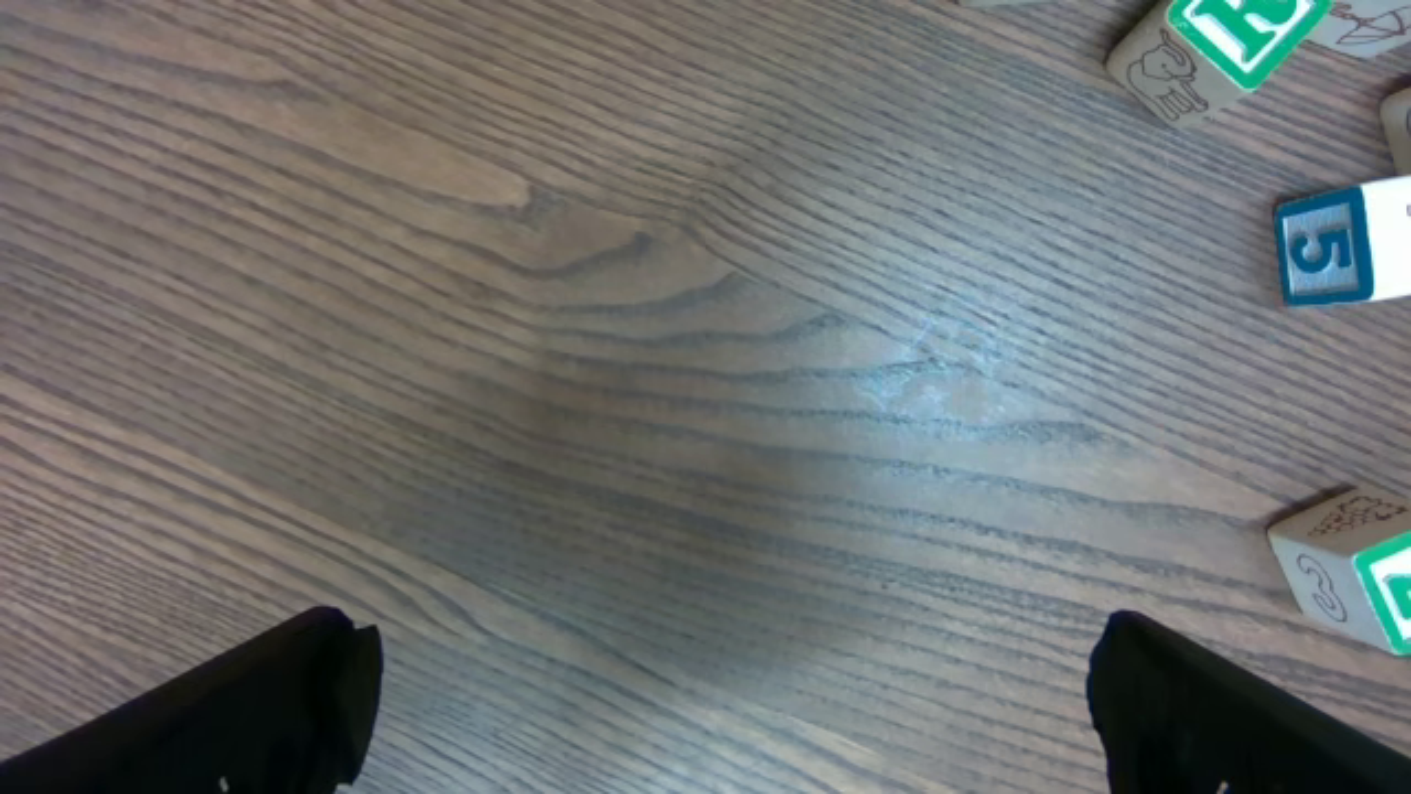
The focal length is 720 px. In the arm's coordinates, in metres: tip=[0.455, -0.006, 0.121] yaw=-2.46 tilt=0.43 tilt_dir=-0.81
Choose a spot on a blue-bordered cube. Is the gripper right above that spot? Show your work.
Blue-bordered cube: at (1345, 230)
Going straight down, the gripper lands at: (718, 498)
Offset right in the image ≈ 0.162 m
Offset up in the image ≈ 0.077 m
Image right, in the arm's axes = (cos(yaw), sin(yaw)) = (cos(-2.46), sin(-2.46)) = (-0.777, -0.630)
Image up, in the arm's axes = (-sin(yaw), cos(yaw)) = (0.630, -0.777)
Move = offset right · image right + offset up · image up = 0.162 · (-0.777, -0.630) + 0.077 · (0.630, -0.777) = (-0.077, -0.162) m
New position = tip + move = (0.455, -0.006) + (-0.077, -0.162) = (0.378, -0.168) m
Distance to move = √((-0.077)² + (-0.162)²) = 0.179 m
Lined up (within 0.02 m)? 0.179 ≥ 0.02, so no
